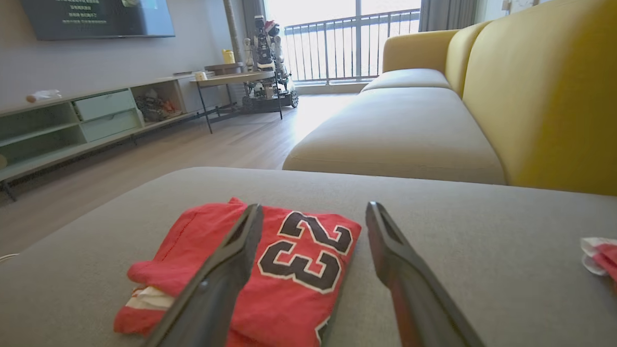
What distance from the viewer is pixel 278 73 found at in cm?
307.8

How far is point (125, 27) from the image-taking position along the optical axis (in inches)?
94.41

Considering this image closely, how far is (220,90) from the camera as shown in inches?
122.34

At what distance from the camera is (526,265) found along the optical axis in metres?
0.252

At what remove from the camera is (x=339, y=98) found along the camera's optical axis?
11.412 feet

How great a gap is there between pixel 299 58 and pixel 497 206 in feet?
14.029

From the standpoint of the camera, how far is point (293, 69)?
426.8 centimetres

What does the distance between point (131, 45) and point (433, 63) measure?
9.822 ft

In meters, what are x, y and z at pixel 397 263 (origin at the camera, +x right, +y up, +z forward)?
(0.027, -0.028, 0.079)

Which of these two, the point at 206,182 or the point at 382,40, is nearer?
the point at 206,182

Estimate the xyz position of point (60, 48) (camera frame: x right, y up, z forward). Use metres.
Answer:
(-2.056, 1.039, 2.031)

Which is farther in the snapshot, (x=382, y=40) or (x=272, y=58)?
(x=382, y=40)

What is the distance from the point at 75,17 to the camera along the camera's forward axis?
6.649 ft

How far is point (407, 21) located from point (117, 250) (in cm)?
411.7

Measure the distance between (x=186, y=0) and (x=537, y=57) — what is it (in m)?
3.655

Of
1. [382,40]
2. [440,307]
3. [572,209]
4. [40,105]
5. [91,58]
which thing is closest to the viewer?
[440,307]

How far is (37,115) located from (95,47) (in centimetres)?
82.6

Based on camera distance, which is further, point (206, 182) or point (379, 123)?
point (379, 123)

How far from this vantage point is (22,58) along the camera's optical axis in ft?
5.971

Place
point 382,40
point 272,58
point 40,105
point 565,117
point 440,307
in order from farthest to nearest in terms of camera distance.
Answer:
point 382,40 > point 272,58 > point 40,105 > point 565,117 > point 440,307

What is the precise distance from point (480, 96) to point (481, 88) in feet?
0.106

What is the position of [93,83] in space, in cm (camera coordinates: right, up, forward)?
(-195.1, 81.3, 227.8)

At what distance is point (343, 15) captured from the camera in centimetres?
369.6
